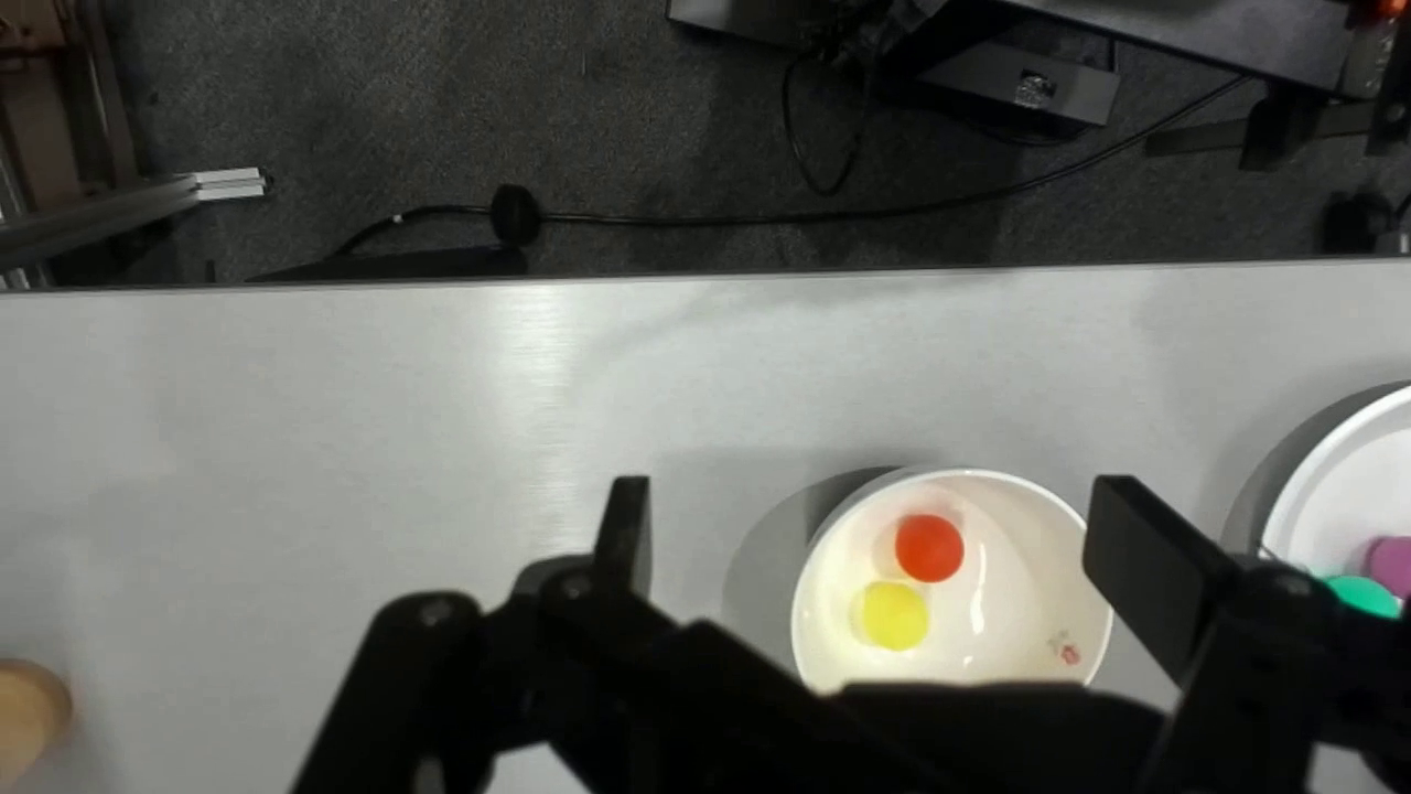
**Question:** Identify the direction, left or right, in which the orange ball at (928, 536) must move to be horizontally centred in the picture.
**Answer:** left

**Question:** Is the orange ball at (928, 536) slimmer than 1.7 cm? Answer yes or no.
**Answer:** No.

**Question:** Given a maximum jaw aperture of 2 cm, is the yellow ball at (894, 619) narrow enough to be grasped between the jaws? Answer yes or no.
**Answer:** No.

